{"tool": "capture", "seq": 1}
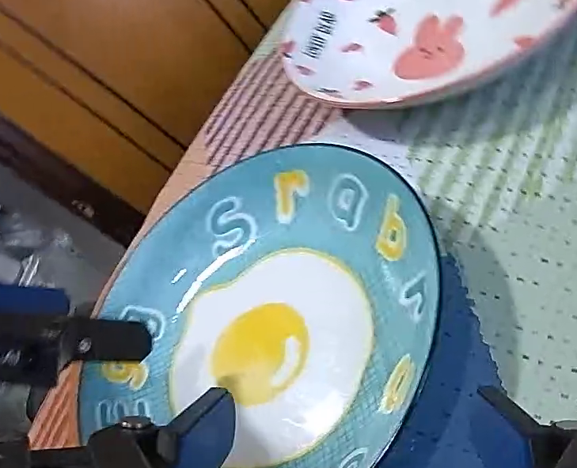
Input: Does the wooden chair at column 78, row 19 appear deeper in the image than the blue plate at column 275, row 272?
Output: yep
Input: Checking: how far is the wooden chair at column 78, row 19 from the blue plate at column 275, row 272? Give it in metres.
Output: 0.40 meters
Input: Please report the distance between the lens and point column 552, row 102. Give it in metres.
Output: 0.26 meters
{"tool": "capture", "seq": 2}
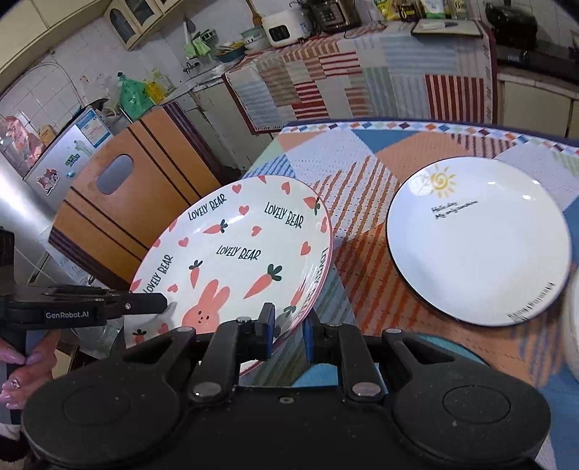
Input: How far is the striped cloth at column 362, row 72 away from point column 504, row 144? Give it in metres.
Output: 0.90 meters
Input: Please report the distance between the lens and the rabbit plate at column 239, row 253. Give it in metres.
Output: 0.21 meters
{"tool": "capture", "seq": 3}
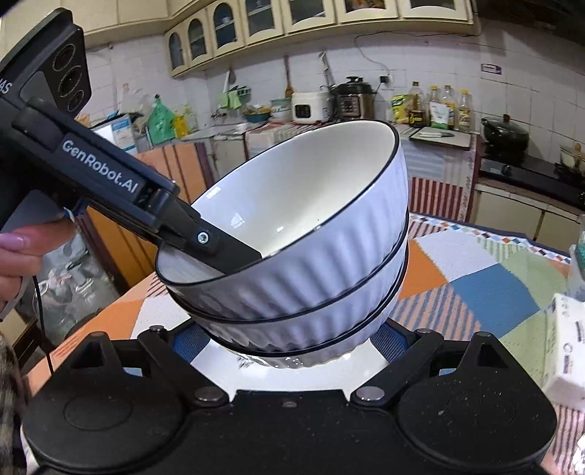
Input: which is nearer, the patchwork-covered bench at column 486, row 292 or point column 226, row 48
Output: the patchwork-covered bench at column 486, row 292
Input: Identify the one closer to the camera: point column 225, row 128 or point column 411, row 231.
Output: point column 411, row 231
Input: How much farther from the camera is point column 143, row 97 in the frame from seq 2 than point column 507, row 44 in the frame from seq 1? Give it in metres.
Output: 1.50 meters
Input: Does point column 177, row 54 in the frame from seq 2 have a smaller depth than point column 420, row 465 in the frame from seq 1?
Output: nope
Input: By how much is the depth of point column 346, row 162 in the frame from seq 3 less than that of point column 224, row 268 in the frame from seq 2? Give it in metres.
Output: 0.07 meters
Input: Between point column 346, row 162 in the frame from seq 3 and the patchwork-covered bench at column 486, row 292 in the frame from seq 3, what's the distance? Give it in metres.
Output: 0.33 meters
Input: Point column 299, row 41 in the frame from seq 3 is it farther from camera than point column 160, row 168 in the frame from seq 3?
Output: yep
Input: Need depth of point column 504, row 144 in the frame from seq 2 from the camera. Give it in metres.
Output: 0.27 meters
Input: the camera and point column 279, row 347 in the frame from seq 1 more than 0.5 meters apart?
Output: nope
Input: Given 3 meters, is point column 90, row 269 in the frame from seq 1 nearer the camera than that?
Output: yep
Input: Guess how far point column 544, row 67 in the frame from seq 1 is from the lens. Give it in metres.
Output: 0.27 meters
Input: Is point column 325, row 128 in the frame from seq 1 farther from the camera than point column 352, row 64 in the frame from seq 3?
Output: nope
